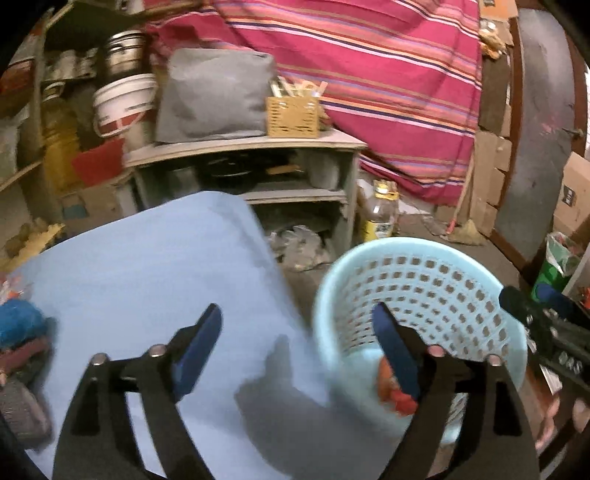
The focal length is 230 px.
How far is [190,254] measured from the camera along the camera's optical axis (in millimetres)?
282

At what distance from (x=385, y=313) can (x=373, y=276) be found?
0.681 feet

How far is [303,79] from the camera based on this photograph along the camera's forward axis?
78.6cm

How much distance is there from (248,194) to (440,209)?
129.2 centimetres

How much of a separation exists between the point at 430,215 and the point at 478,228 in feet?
1.324

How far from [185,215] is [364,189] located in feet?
3.316

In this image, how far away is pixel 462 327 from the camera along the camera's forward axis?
254 mm

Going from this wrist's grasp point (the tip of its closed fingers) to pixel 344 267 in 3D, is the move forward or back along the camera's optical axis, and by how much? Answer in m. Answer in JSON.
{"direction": "forward", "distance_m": 0.107}

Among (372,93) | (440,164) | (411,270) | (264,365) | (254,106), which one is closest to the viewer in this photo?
(264,365)

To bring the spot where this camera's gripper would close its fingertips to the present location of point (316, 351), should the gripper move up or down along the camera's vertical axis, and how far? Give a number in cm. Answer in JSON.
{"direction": "down", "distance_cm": 5.8}

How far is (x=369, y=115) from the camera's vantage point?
2.951 feet

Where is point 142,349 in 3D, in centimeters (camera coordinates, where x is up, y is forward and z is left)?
(-10.5, 16.6, 15.0)

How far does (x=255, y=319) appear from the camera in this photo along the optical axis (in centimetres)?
20.3

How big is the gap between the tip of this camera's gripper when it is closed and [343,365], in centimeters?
6.7

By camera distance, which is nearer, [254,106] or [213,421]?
[213,421]

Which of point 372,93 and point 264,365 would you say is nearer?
point 264,365

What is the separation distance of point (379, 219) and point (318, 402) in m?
0.969

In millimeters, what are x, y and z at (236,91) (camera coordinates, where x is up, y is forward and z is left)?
(474, 583, 188)

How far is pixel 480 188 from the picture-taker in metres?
1.143

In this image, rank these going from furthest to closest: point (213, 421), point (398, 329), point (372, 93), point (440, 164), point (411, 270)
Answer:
point (440, 164) → point (372, 93) → point (411, 270) → point (213, 421) → point (398, 329)

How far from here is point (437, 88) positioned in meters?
0.821

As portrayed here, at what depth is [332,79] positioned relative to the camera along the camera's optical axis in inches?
31.25

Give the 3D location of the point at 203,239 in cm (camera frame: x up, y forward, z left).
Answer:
(0.5, 31.2, 13.4)

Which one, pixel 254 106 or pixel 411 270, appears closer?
pixel 411 270

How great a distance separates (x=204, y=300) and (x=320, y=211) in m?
0.887

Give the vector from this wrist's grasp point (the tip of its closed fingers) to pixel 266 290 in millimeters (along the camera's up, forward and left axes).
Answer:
(-16, 103, 31)

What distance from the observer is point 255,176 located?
2.537 ft
